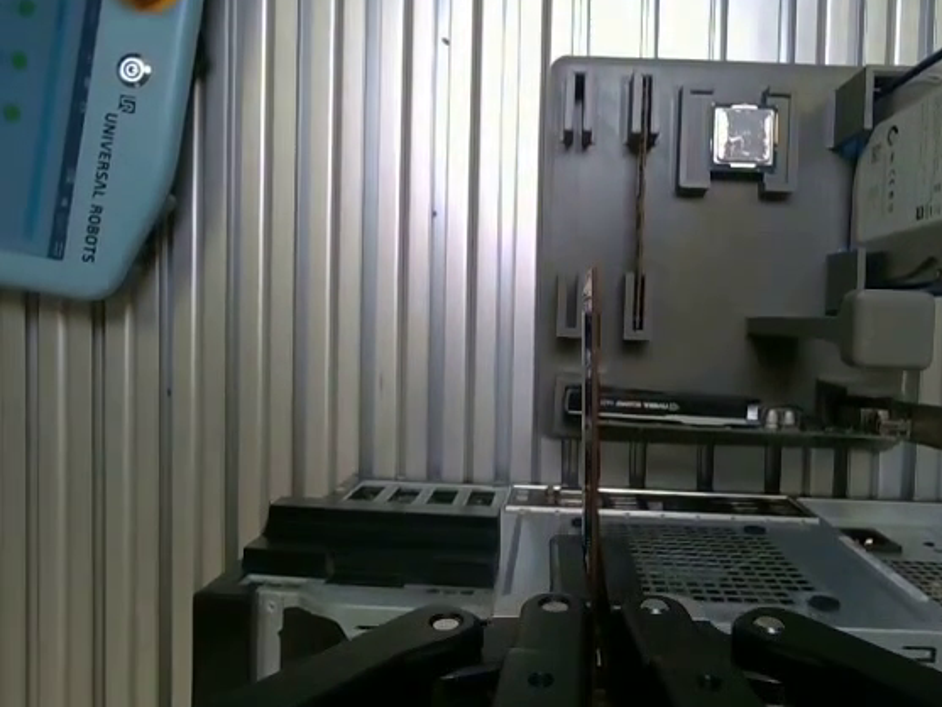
If each half of the frame held a separate inventory, which half's inventory, left or right, would contain the tray at <711, 293>?
Answer:
right
Is the pixel column number of the tray at <711, 293> lower than that of the image's centre column?
Answer:
no
